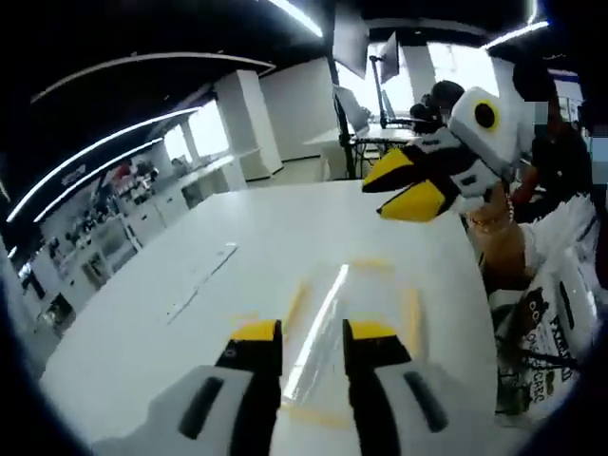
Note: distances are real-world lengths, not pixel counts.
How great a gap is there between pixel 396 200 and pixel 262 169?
4237 millimetres

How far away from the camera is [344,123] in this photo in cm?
78.2

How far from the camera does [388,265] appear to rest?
0.331 metres

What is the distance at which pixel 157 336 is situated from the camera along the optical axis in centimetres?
27.0

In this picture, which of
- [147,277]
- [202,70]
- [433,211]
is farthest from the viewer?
[202,70]

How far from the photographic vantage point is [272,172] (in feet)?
13.856

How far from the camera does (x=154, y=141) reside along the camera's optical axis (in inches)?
161.22

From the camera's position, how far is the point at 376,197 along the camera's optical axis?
57.3 centimetres

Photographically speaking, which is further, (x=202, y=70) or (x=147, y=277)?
(x=202, y=70)

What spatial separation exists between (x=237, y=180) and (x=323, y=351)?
3.091 m

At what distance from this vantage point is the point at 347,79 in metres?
3.352

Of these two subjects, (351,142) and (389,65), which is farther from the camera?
(389,65)

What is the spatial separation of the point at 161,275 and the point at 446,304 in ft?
2.218

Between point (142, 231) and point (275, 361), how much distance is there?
2352mm

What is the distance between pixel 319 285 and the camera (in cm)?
33.2

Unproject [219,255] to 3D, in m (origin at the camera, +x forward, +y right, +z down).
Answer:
(0.492, -0.237, 0.074)

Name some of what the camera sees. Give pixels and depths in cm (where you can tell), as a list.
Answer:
- clear storage box (319,332)
- white bench (191,275): 43.7 cm

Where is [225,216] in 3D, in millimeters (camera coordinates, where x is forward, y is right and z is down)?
(733, -325, -43)
